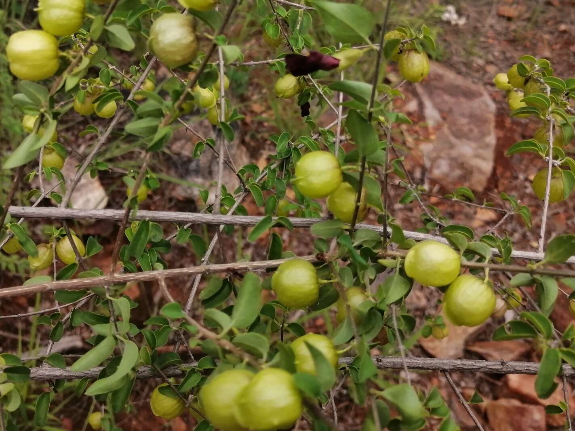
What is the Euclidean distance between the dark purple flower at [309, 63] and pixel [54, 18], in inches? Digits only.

5.1

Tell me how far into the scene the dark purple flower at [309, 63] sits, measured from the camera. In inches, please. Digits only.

13.9

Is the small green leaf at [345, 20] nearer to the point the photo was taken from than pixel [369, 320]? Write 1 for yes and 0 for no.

1

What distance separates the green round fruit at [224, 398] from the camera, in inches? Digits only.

11.4

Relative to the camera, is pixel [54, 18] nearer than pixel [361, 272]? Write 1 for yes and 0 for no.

1

